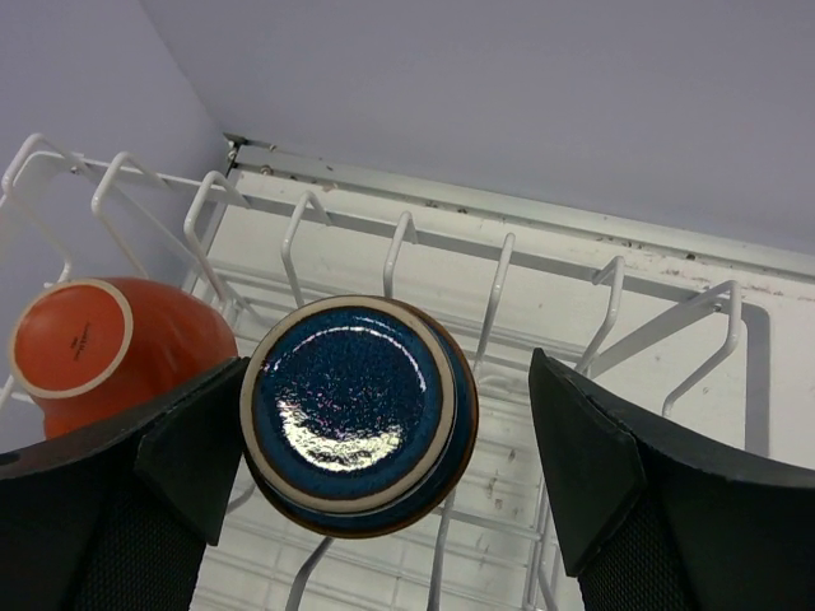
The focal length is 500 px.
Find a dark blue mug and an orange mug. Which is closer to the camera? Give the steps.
Dark blue mug: at (361, 400), depth: about 11.5 cm
Orange mug: at (99, 346), depth: about 14.7 cm
Depths: 11.5 < 14.7
Answer: dark blue mug
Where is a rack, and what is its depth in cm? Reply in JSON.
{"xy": [252, 298], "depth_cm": 44.3}
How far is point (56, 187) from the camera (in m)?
0.335
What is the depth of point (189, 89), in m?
0.453
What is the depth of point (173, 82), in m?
0.431
